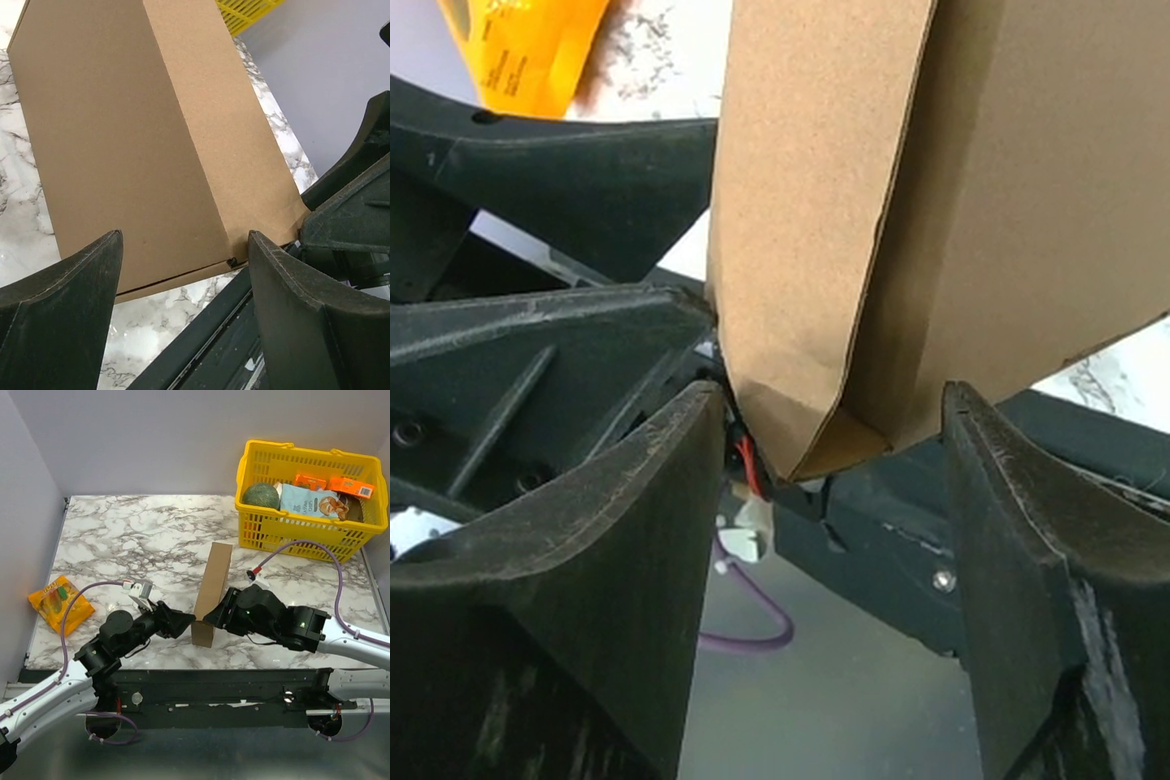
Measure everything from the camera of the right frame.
**Please estimate how far the cardboard near (1081, 69) lies ahead of the gripper tips along its pointing axis.**
36 mm

**How far across, left or right, is the cardboard near (1081, 69) from the jaws?**
right by 44 mm

